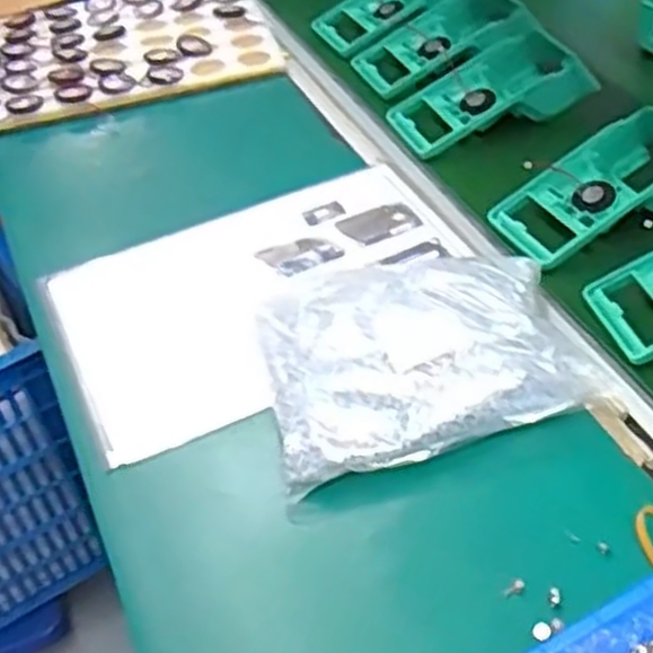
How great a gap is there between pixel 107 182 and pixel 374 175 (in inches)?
10.10

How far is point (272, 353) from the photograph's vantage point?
608 millimetres

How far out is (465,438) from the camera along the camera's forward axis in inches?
21.48

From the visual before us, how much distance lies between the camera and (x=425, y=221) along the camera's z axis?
73.6 cm

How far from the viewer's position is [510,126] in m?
0.838

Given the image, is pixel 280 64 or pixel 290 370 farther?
pixel 280 64

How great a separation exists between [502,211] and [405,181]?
0.104 m

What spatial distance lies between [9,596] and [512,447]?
2.767 ft

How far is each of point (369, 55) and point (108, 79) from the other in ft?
0.860

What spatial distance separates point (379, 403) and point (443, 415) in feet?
0.132

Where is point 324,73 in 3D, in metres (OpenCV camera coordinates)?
(0.000, -0.254, 0.928)

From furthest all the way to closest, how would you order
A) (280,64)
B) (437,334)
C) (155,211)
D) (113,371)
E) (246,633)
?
(280,64), (155,211), (113,371), (437,334), (246,633)

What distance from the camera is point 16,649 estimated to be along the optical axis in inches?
47.15

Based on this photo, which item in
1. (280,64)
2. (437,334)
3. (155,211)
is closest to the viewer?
(437,334)

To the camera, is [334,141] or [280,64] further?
[280,64]

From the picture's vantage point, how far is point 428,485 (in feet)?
1.764

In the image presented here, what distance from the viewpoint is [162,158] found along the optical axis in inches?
34.78

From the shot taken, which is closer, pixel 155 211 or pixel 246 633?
pixel 246 633

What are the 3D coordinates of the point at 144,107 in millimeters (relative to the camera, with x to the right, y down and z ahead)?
(-175, -213, 917)

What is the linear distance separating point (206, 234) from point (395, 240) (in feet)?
0.502

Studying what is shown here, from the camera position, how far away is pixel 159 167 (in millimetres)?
875

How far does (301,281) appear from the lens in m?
0.705

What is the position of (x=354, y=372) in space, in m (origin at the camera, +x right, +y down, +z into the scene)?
(0.019, 0.029, 0.564)
